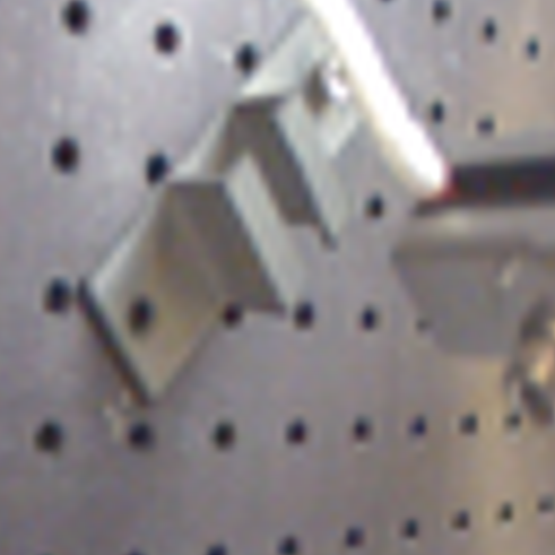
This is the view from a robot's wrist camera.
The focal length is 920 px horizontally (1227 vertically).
What's the distance from my viewpoint to the fixture at x=229, y=229? I need it in cm. Leave out the unit.

21.2

Now find how far the fixture at x=229, y=229 is from pixel x=195, y=82. I need it in cm. Leave out the unit.

3.4

How far does pixel x=195, y=82 lie from the point of view of this shot? I need it in cm. Leave out the unit.

22.8

Which is closer: pixel x=143, y=351, pixel x=307, y=351?

pixel x=143, y=351

Tell me the distance from the camera to pixel x=437, y=411. I need it in cm. Leave out the unit.

29.1

What's the camera's distance to pixel x=99, y=489? I need it in cm. Leave out the unit.

21.7

What's the depth of pixel x=273, y=143 in this frame? I need it in cm. Leave out the unit.

21.9

